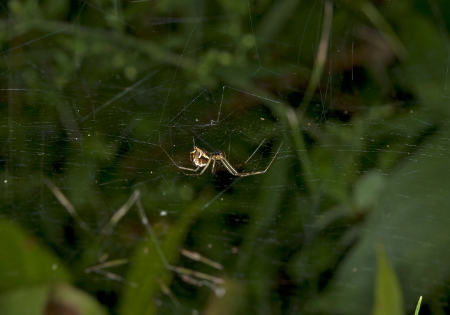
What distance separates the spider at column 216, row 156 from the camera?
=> Looking through the camera, the spider at column 216, row 156 is about 69 mm away.
